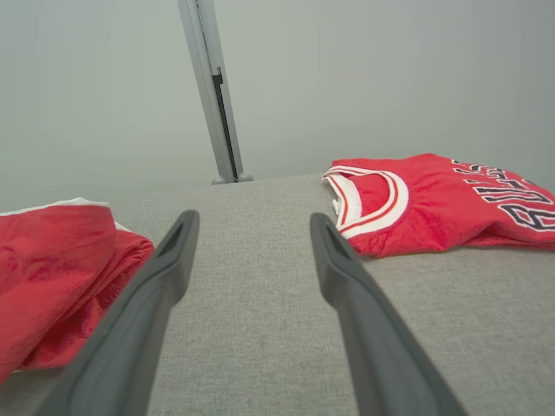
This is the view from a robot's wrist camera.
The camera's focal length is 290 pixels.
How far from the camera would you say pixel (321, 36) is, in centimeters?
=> 57.4 cm
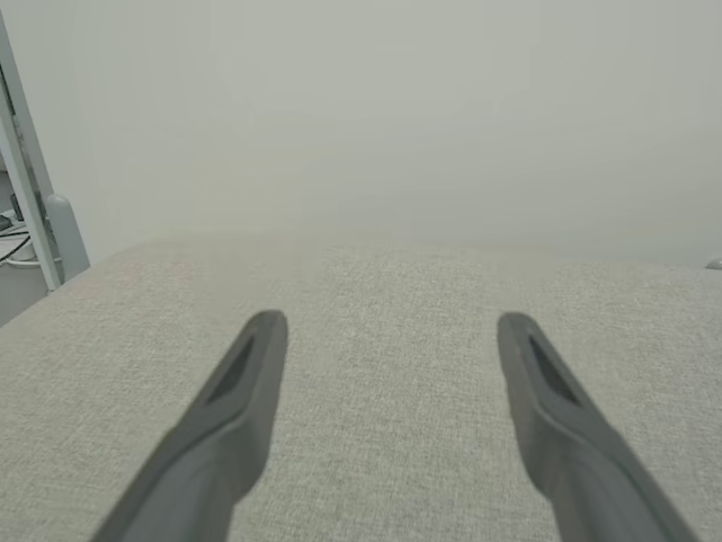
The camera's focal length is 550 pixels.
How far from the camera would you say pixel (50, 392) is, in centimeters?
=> 30.5 cm
